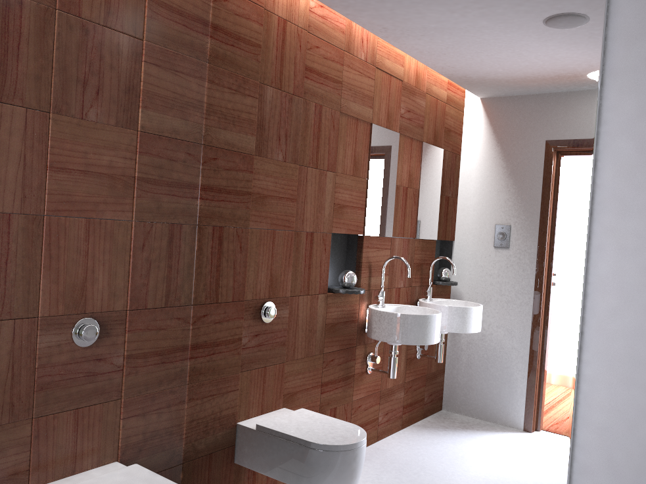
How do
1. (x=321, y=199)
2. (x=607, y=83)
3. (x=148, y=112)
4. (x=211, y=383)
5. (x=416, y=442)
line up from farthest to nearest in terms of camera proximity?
(x=211, y=383)
(x=148, y=112)
(x=321, y=199)
(x=416, y=442)
(x=607, y=83)

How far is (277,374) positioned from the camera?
80.4 inches

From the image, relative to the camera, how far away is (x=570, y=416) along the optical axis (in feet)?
4.81

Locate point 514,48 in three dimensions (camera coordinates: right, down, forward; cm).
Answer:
(52, -52, 157)

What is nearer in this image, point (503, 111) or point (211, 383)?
point (503, 111)

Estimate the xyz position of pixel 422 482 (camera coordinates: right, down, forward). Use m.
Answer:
(0.29, 0.70, 1.70)

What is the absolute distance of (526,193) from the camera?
5.07ft

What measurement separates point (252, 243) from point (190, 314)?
1.39ft

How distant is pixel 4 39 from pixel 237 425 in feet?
4.82

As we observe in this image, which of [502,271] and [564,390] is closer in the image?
[564,390]

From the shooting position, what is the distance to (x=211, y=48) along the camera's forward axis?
2.28 m

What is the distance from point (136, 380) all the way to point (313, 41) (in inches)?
53.3

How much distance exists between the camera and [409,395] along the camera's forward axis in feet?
5.69

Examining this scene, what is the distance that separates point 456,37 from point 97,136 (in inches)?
46.6

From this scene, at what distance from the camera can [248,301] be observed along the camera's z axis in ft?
6.99

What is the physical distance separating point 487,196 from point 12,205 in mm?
1382

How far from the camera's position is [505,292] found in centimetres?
157

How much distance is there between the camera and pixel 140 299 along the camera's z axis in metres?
2.11

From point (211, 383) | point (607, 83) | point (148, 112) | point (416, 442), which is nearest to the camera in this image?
point (607, 83)

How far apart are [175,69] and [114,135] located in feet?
1.20

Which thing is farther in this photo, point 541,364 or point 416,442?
point 416,442

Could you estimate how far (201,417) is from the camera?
7.43ft

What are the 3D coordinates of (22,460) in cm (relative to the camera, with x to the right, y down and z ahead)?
(-93, 68, 181)
